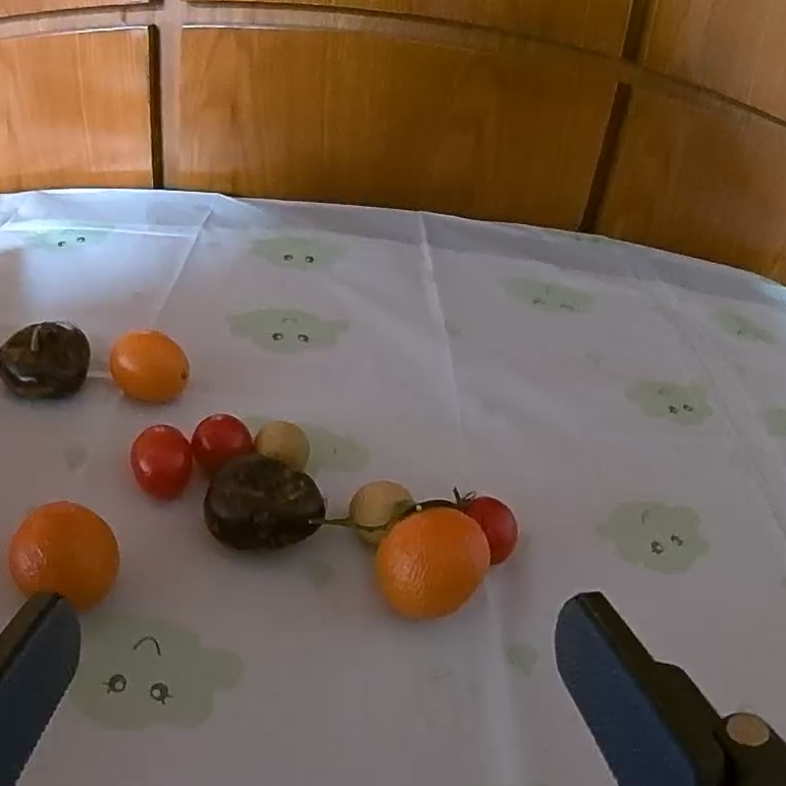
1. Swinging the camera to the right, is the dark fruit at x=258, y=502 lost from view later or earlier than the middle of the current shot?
Earlier.
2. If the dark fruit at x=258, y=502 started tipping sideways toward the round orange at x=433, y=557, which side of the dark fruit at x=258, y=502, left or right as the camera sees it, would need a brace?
Right.
